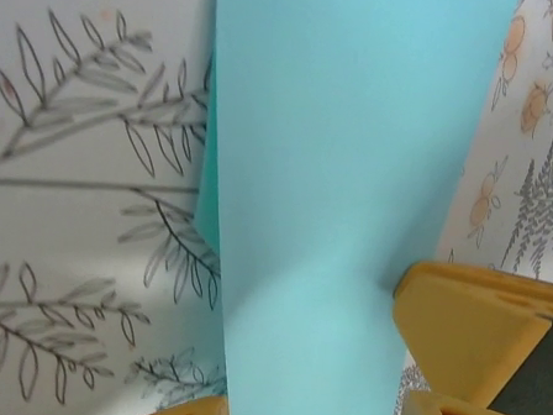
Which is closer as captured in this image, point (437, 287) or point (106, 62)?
point (106, 62)

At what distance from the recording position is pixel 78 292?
0.082 metres

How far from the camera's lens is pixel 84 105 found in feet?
0.244

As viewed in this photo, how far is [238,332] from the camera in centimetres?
11.1

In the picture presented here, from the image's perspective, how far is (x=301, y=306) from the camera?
0.121 m

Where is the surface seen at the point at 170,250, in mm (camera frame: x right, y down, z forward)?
(-20, 8, 92)

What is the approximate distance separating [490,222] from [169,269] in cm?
14.2

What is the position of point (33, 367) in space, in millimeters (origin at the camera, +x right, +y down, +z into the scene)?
(-40, 27, 81)

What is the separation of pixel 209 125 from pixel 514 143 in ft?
0.442

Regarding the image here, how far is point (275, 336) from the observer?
0.391ft

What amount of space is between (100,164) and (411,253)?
10.3 cm

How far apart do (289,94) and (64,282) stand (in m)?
0.053

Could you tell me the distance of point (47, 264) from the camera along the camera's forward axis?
78 mm

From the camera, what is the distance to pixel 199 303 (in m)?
0.101

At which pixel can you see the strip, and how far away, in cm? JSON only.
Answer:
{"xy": [336, 187], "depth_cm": 11.5}

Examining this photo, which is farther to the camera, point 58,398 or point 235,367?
point 235,367

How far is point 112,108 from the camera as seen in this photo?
77 millimetres

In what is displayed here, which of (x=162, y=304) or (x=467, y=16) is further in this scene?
(x=467, y=16)
